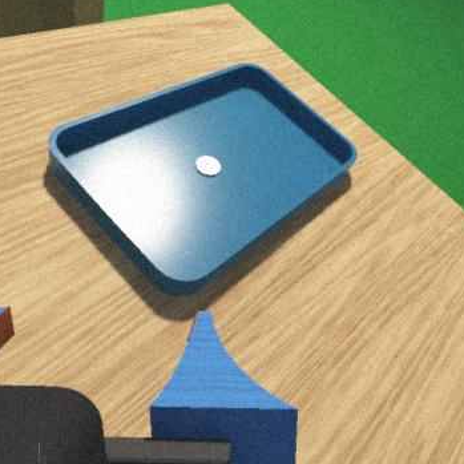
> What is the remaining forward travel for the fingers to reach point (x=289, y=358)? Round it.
12 centimetres
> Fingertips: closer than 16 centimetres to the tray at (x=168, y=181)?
no
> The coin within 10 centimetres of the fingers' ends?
no
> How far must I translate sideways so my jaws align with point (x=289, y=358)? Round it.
right 7 centimetres
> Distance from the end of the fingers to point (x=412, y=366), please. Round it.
26 centimetres
